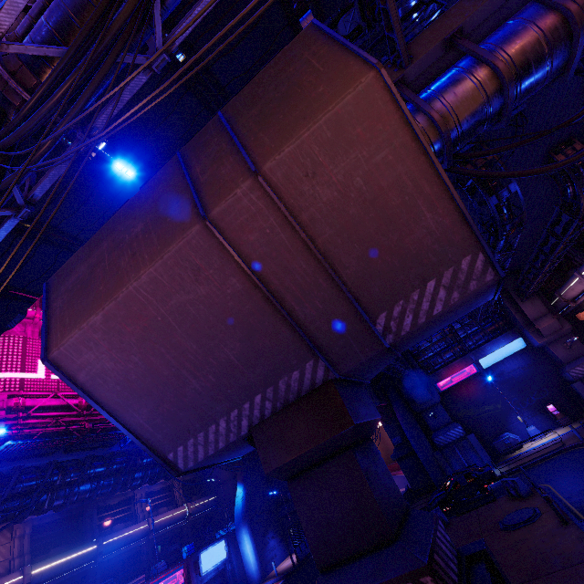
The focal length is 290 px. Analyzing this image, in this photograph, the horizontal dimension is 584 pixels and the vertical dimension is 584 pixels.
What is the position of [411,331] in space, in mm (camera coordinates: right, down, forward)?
(2812, 930, 6844)

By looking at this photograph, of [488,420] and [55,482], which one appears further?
[488,420]

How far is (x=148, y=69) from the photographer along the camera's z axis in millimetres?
6387

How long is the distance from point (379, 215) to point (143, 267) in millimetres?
5342

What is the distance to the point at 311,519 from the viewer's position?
694cm

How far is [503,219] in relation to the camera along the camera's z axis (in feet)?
37.2

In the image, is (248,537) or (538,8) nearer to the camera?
(538,8)

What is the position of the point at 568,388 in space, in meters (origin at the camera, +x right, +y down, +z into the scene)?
(24.16, 8.43, 25.56)

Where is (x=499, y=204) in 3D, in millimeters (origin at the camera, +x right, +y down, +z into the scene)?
(7815, -3280, 10992)

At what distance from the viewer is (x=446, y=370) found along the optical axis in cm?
3095

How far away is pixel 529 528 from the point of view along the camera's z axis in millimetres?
13086

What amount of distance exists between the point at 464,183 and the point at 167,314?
12916mm

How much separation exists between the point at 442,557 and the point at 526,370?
98.7 ft

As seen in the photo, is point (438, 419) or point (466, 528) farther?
point (438, 419)

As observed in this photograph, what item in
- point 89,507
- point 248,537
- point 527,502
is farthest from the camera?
point 248,537

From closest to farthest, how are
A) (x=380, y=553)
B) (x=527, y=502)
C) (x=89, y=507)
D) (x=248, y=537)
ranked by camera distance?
(x=380, y=553), (x=527, y=502), (x=89, y=507), (x=248, y=537)

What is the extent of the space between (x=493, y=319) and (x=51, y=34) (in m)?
36.0

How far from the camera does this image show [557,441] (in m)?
22.9

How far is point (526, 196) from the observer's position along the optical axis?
16.0m

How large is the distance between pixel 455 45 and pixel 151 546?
41.7 m

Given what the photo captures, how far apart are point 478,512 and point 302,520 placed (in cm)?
1712

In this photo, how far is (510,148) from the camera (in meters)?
7.51

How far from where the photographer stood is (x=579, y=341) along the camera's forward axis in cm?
2533
